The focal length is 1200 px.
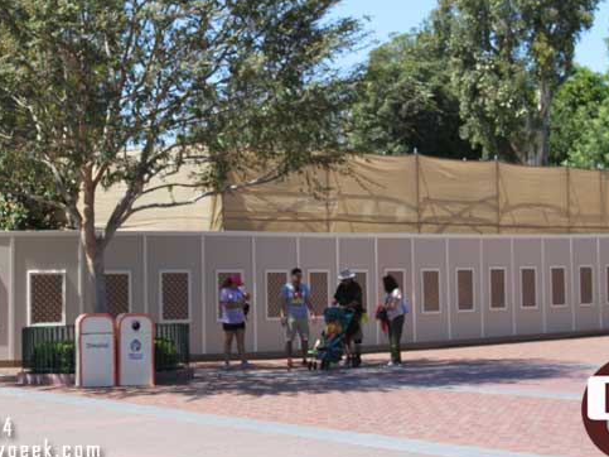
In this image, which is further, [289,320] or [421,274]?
[421,274]

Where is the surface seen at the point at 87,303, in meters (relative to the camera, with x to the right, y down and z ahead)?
(-4.51, 1.56, 24.95)

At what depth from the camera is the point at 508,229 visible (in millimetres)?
32092

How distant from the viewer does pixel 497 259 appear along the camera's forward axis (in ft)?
102

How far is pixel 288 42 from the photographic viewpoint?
2123cm

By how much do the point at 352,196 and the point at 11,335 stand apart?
29.2 ft

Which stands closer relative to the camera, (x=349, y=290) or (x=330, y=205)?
(x=349, y=290)

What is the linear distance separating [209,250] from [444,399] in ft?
34.5

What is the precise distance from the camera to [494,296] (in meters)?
31.1

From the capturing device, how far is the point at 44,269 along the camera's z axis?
24740 mm

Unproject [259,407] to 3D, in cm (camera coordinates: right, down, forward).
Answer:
(-62, 244, 1640)

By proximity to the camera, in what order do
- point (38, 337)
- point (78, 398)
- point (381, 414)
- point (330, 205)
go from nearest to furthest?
point (381, 414) → point (78, 398) → point (38, 337) → point (330, 205)

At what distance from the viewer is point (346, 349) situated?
24214 mm

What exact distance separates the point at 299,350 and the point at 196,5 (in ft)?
32.0

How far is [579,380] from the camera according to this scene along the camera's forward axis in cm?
1919

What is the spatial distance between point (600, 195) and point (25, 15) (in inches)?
796

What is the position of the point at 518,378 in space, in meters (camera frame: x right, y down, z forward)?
(3.59, 2.50, 20.01)

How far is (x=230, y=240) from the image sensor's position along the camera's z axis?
26.6 metres

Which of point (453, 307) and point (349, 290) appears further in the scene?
point (453, 307)

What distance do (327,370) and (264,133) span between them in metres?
4.87

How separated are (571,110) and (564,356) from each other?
150ft

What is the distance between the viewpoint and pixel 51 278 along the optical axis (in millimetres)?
24833

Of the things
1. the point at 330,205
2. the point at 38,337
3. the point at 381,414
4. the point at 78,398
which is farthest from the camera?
the point at 330,205
